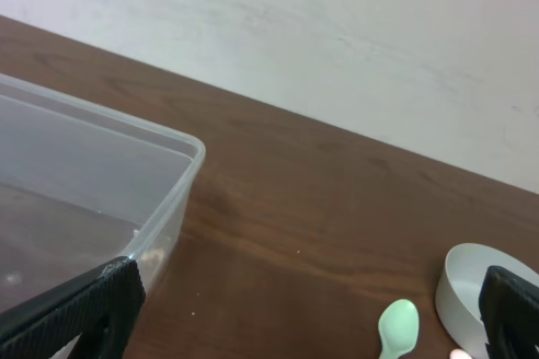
How far should the hand move laterally to line up with the container @ (x=76, y=172), in cm?
19 left
How far is the container @ (x=76, y=172) in front of your fingers, counting only the direction they point, in cm? Leave out the unit.
19
